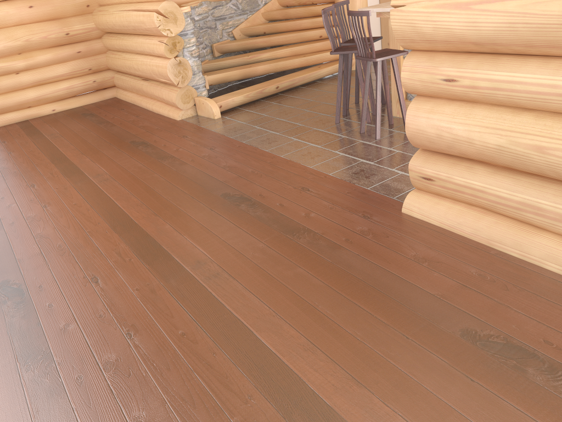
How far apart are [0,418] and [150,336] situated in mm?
830

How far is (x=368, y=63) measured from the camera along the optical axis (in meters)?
5.21

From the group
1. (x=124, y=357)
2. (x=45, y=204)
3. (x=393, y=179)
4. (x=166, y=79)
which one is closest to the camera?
(x=124, y=357)

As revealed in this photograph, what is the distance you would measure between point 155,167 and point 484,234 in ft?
12.1

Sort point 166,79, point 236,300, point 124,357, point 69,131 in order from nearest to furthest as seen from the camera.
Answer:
point 124,357, point 236,300, point 166,79, point 69,131

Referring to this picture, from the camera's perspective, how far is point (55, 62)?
888 cm

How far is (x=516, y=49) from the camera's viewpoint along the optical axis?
272 centimetres

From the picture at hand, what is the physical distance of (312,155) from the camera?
17.0 feet

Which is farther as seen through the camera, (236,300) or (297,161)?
(297,161)

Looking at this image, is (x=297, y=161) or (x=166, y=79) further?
(x=166, y=79)

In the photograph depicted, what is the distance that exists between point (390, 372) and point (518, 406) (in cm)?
56

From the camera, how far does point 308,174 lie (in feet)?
15.5

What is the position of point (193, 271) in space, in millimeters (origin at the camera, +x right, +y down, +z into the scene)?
(-620, 426, 3448)

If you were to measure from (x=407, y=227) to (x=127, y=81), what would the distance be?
6976mm

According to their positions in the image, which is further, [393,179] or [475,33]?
[393,179]

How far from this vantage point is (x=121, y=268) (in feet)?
11.9

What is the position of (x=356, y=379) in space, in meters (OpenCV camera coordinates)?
(0.37, 0.82, 2.36)

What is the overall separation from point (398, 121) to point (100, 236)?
3.57 m

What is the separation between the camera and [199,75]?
728 centimetres

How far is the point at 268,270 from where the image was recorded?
332cm

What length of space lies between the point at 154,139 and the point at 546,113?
5.00m

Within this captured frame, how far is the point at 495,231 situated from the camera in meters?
3.16

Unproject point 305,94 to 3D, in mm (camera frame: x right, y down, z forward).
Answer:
(379, -1802, 7556)
